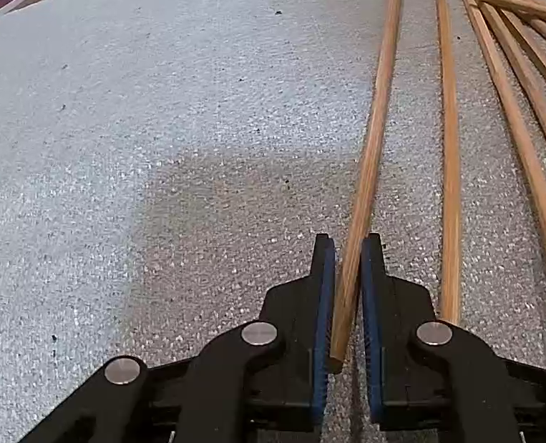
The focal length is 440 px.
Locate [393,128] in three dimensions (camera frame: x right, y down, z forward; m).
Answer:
(0.048, -0.037, 0.169)

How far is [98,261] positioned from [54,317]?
2.7 cm

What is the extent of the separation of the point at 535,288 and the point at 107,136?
0.611ft

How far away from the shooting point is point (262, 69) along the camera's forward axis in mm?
209

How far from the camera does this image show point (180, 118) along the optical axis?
0.20 m

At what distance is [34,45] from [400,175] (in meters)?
0.29

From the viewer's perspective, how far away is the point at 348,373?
11.6 centimetres

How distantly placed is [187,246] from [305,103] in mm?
83

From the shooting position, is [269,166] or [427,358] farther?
[269,166]

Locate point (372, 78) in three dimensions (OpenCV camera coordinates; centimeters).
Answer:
(4.5, -6.6, 19.1)

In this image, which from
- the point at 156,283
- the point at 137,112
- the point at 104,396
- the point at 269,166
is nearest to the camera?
the point at 104,396

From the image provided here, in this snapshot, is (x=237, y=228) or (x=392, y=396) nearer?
(x=392, y=396)

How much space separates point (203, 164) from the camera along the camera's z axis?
174 millimetres

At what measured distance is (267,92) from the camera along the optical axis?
0.645 feet

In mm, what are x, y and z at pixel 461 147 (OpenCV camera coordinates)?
(72, -27, 156)

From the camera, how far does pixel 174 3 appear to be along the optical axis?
278 millimetres

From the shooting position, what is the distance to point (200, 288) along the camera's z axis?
0.14m

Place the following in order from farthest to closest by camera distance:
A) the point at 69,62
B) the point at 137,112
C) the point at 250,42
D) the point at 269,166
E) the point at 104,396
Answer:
the point at 69,62 → the point at 250,42 → the point at 137,112 → the point at 269,166 → the point at 104,396

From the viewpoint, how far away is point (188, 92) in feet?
0.68

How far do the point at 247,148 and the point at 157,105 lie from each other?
61 mm

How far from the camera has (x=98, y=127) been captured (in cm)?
20.2

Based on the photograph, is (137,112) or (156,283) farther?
(137,112)

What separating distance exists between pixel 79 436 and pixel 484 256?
0.395ft
